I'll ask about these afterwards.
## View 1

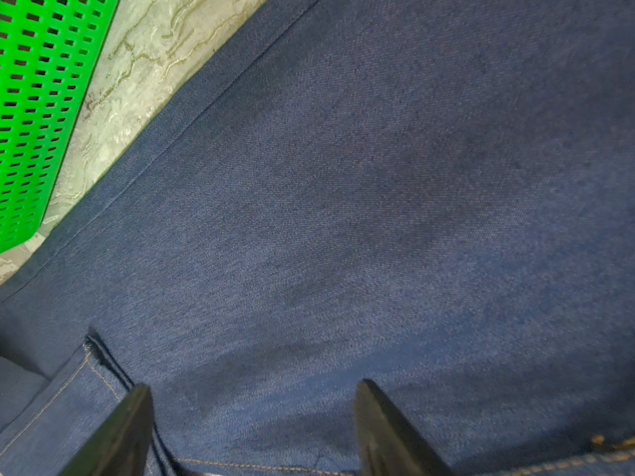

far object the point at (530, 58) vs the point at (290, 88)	The point at (290, 88).
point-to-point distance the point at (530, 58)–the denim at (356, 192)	0.075 m.
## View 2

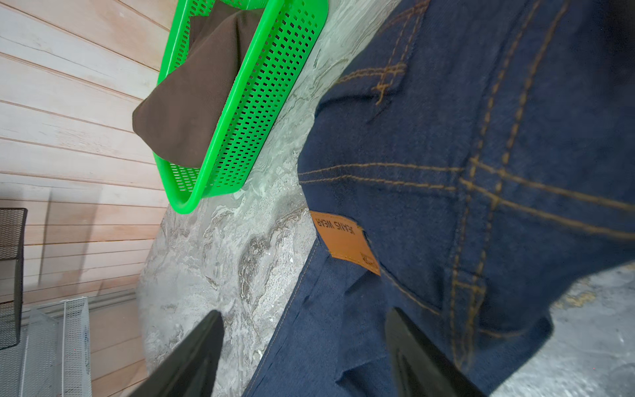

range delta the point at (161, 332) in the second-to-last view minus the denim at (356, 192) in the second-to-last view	0.050 m.
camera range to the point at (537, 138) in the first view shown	0.133 m.
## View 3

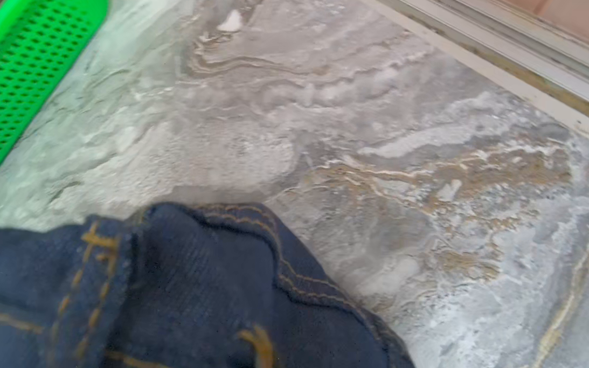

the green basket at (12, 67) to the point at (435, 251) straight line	0.337 m.
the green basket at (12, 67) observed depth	0.259 m.
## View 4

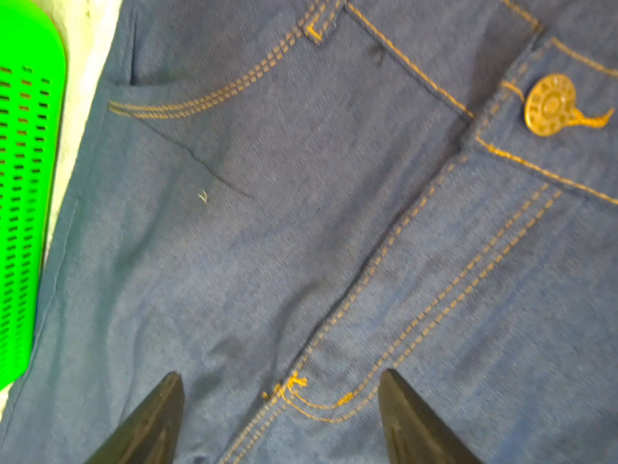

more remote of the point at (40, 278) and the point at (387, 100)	The point at (40, 278).
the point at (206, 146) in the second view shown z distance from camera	0.326 m.
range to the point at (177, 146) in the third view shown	0.283 m.
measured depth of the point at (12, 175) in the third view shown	0.310 m.
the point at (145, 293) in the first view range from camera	0.198 m.
